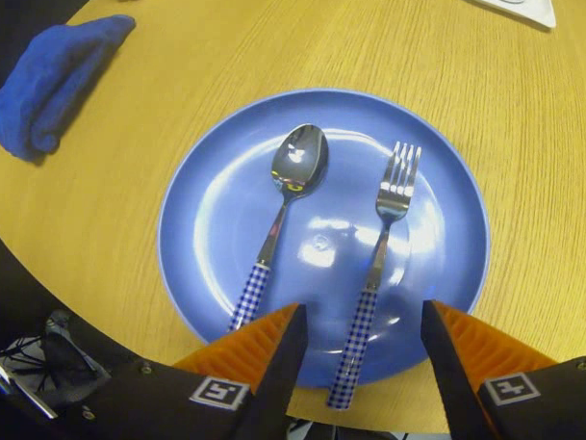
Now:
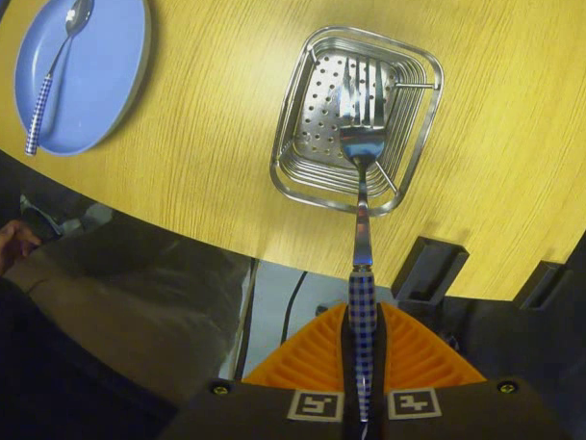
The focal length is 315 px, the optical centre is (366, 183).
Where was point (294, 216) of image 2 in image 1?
hidden
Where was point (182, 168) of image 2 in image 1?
hidden
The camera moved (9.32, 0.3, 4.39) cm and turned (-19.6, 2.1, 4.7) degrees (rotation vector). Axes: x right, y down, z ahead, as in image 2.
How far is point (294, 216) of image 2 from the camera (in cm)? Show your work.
In image 1: hidden, so can't triangulate
Depth by eye ≈ 27.8 cm
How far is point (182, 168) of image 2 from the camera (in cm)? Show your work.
In image 1: hidden, so can't triangulate
Depth by eye ≈ 25.1 cm
